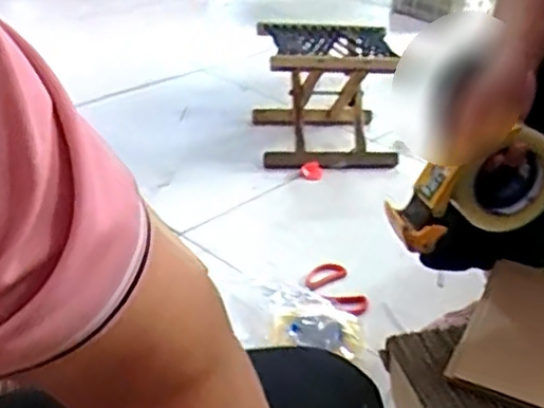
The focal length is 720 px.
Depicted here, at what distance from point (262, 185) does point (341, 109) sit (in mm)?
301

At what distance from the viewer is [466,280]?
1144 mm

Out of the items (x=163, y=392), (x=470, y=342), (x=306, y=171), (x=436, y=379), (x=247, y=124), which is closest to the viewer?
(x=163, y=392)

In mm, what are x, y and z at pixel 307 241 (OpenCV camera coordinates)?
(74, 78, 1485)

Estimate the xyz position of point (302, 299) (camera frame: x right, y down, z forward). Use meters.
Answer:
(0.047, 0.147, 1.102)

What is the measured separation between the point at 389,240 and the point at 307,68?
0.450 metres

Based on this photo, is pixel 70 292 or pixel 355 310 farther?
pixel 355 310

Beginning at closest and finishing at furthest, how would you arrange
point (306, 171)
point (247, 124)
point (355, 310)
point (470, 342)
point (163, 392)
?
point (163, 392) → point (470, 342) → point (355, 310) → point (306, 171) → point (247, 124)

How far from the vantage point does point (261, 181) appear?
1.647 m

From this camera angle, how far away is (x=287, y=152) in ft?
5.217

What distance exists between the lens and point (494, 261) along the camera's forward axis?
89.7 centimetres

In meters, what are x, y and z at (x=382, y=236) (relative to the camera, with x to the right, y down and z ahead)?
(0.215, 0.062, 1.388)

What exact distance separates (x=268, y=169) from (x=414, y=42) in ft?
4.760

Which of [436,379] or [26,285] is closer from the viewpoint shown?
[26,285]

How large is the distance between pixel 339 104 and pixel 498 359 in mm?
1054

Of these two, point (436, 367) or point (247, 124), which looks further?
point (247, 124)

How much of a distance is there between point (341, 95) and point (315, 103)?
10.8 cm

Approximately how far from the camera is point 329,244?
1.434 metres

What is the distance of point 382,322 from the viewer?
118.6 centimetres

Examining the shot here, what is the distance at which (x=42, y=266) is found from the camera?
0.242 m

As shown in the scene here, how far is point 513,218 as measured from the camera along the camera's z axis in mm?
770

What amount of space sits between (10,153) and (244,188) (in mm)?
1449

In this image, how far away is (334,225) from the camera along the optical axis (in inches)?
57.62
